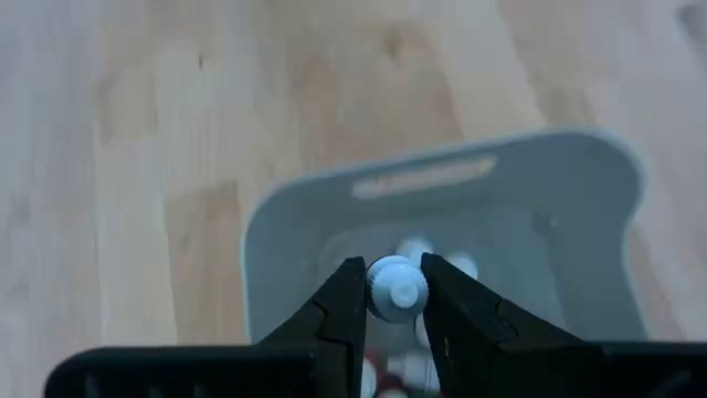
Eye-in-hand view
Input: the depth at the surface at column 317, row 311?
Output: Seen from the camera, the surface at column 317, row 311 lies at a depth of 2.8 inches.
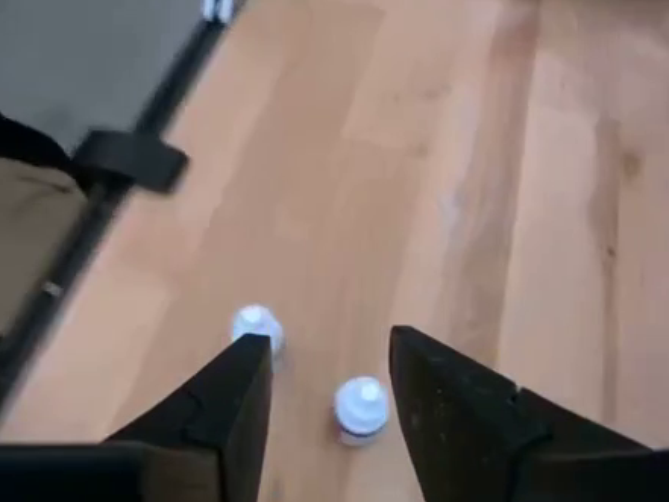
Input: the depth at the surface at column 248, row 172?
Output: Seen from the camera, the surface at column 248, row 172 lies at a depth of 9.9 inches.
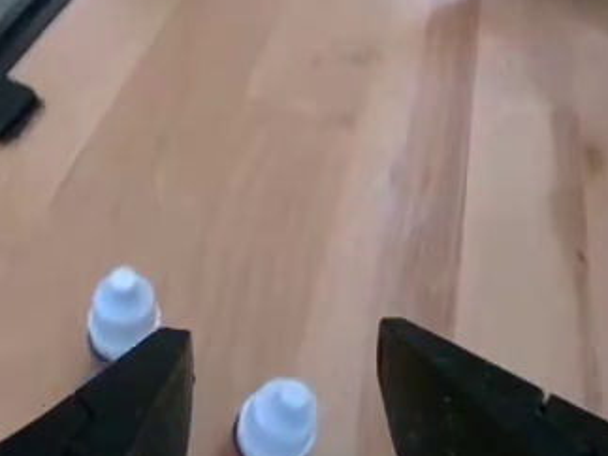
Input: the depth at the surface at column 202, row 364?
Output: Seen from the camera, the surface at column 202, row 364 lies at a depth of 6.9 inches.
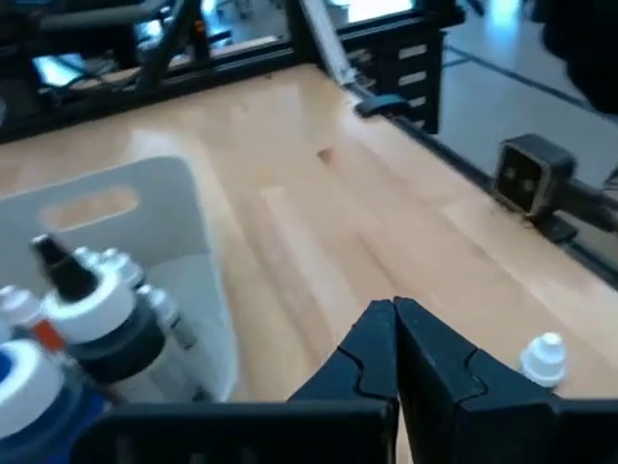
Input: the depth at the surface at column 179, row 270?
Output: Seen from the camera, the surface at column 179, row 270 lies at a depth of 12.2 inches.
